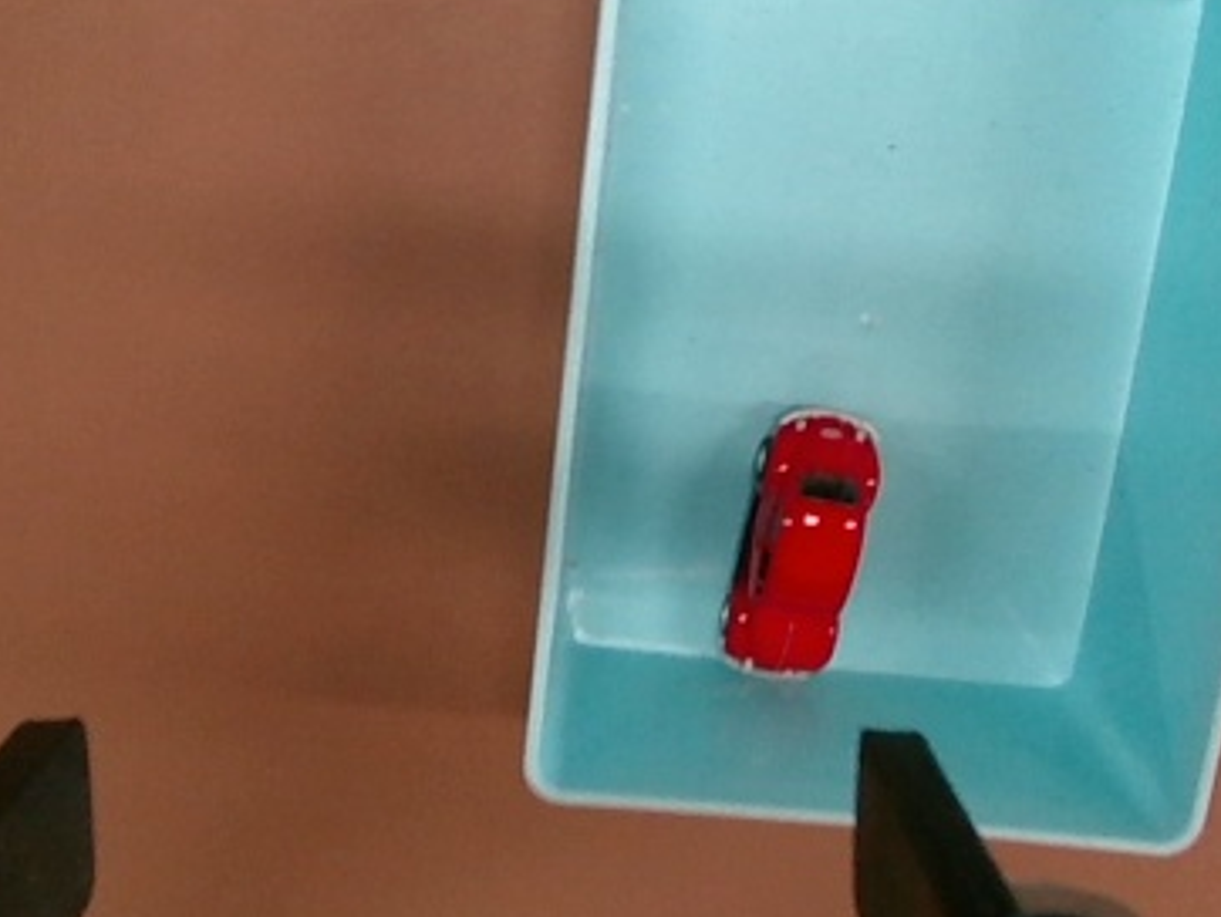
Determine the length of the toy seen at (801,541).
(a) 0.106 meters (b) 0.206 meters
Answer: a
Can the hand, opened 0.019 meters, get around the toy seen at (801,541)?
(a) Yes (b) No
Answer: b
Depth of the toy seen at (801,541) from the viewer?
(a) 0.295 meters (b) 0.176 meters (c) 0.105 meters (d) 0.496 meters
Answer: d
